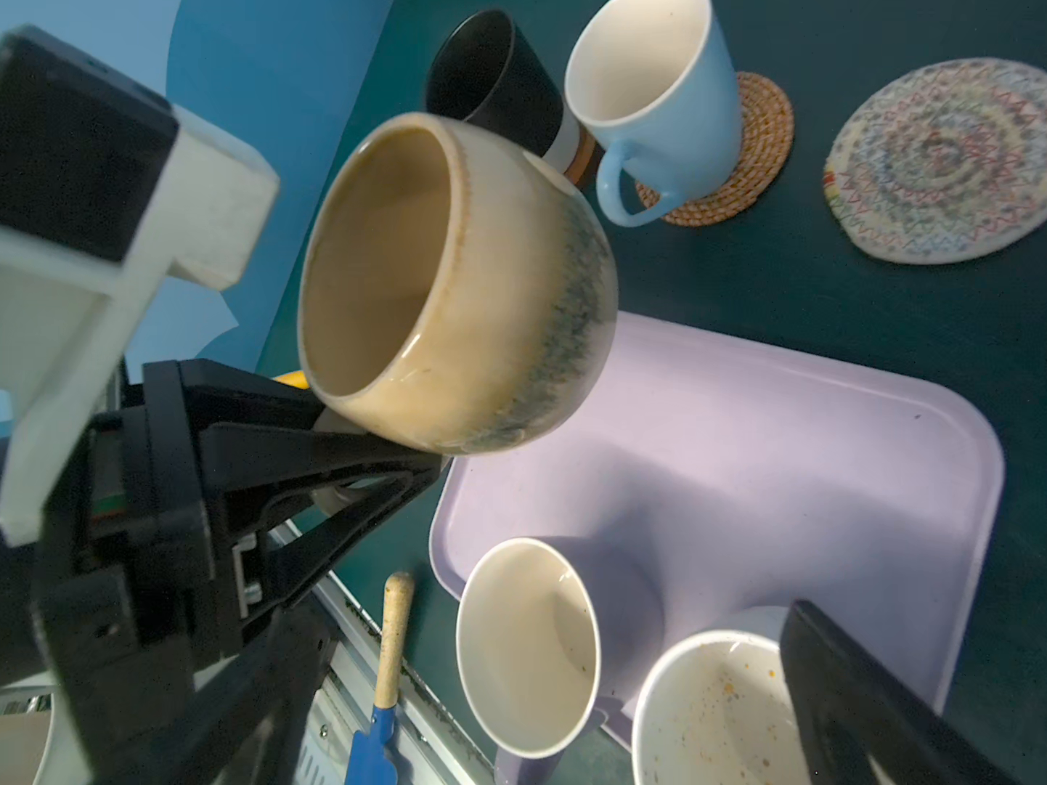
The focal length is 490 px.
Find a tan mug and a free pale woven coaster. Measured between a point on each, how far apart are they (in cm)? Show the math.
Tan mug: at (455, 283), depth: about 12.2 cm
Free pale woven coaster: at (956, 160), depth: about 25.1 cm
Gap across the image: about 24.7 cm
Depth gap = 25.1 - 12.2 = 12.9 cm
Straight-line distance = sqrt(gap across the image^2 + depth gap^2) = sqrt(24.7^2 + 12.9^2) = 27.9 cm
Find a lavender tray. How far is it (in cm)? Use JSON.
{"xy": [778, 443], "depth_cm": 26.9}
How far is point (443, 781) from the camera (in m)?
0.341
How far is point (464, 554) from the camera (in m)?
0.376
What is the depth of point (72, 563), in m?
0.097
